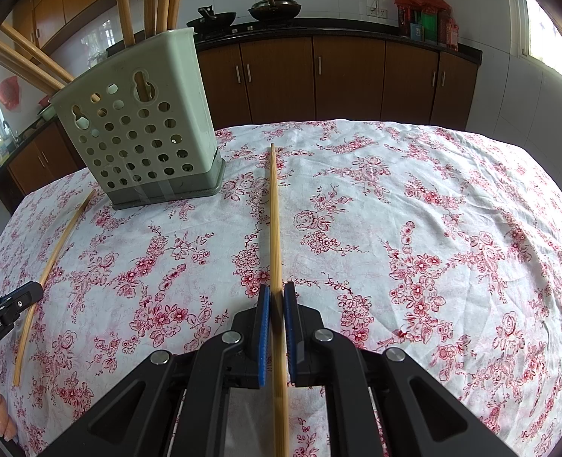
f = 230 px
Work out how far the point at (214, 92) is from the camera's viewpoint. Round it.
1.08 metres
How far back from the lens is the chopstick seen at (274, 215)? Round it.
0.16 metres
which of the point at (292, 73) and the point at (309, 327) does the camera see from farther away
The point at (292, 73)
